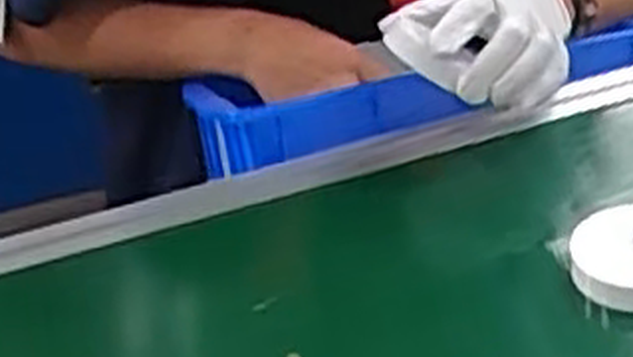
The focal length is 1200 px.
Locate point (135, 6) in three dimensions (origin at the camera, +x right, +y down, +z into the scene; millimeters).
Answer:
(-151, -145, 1017)

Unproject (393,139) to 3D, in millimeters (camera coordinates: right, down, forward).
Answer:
(54, -27, 838)

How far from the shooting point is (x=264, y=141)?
0.829m

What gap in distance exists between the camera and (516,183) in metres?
0.835

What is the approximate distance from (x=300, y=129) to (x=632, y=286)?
27.8 cm

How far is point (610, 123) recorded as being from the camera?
2.755ft

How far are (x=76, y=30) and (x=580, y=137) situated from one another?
1.387 feet

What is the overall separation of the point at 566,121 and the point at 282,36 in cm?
25.5

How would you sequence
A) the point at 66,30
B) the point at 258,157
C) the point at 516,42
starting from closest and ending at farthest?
1. the point at 516,42
2. the point at 258,157
3. the point at 66,30

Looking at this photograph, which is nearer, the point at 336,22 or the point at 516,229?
the point at 516,229

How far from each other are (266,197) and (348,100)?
8.9cm

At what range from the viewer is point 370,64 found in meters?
0.944

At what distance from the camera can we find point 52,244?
78.6cm

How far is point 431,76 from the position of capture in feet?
2.551

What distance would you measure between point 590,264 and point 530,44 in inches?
6.81

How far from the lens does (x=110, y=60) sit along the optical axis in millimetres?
1009

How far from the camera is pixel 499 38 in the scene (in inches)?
30.23

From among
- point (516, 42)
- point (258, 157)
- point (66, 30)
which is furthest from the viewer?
point (66, 30)

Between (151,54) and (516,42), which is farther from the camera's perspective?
(151,54)

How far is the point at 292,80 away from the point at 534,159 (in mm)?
240

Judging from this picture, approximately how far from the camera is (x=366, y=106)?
83.1cm

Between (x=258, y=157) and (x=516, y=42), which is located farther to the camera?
(x=258, y=157)

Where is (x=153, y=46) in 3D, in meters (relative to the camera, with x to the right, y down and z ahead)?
(-0.134, -0.110, 1.001)
